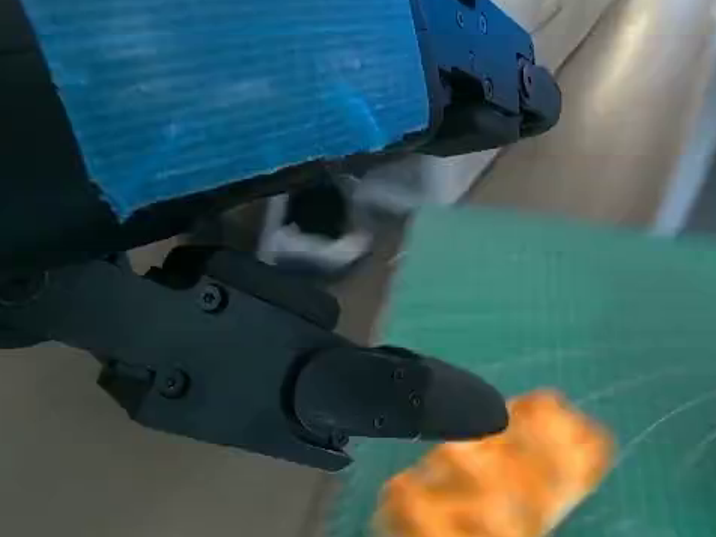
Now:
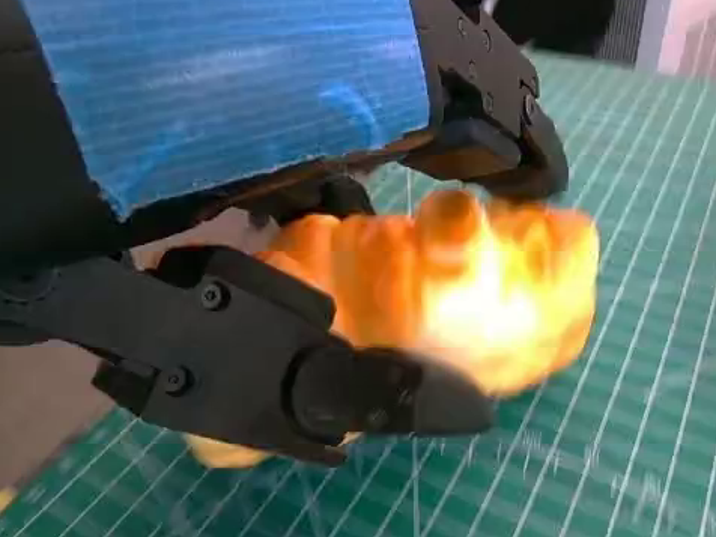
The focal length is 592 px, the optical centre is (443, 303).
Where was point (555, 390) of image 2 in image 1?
hidden
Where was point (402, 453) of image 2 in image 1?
out of view
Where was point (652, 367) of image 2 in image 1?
hidden
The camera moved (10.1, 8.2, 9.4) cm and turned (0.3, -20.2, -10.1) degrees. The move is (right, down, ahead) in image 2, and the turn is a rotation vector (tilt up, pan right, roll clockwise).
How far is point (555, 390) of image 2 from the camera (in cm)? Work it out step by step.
In image 1: hidden, so can't triangulate
Depth ~ 16.4 cm
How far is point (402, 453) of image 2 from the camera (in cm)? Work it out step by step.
In image 1: out of view, so can't triangulate
Depth ~ 15.0 cm
